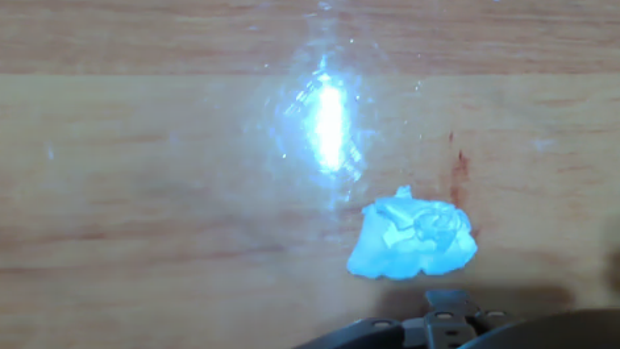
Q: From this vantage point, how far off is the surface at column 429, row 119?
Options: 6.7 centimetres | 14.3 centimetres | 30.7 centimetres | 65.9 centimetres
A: 30.7 centimetres
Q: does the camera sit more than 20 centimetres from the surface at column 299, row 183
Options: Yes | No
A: Yes
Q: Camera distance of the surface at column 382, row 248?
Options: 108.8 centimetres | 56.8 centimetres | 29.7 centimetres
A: 29.7 centimetres
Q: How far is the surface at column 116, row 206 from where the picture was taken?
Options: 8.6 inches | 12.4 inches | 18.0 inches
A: 12.4 inches
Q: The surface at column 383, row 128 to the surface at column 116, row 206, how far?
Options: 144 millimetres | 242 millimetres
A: 144 millimetres
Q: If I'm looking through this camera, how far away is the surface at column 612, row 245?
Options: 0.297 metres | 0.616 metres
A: 0.297 metres
